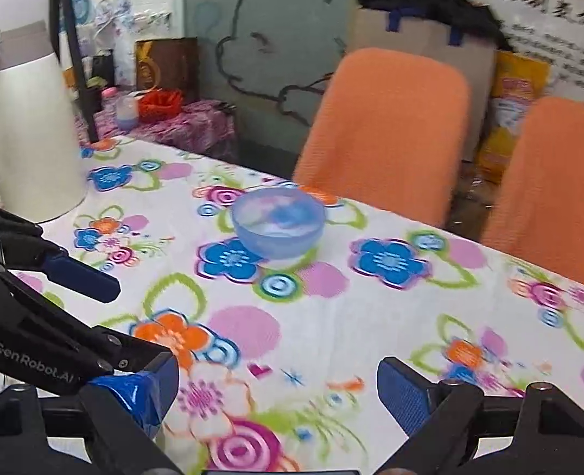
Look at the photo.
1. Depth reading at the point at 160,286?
0.372 meters
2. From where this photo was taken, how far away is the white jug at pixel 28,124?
0.388 meters
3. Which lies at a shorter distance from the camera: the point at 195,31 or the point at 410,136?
the point at 410,136
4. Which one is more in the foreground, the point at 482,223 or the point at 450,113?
the point at 450,113
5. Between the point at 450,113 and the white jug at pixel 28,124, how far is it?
0.759 meters
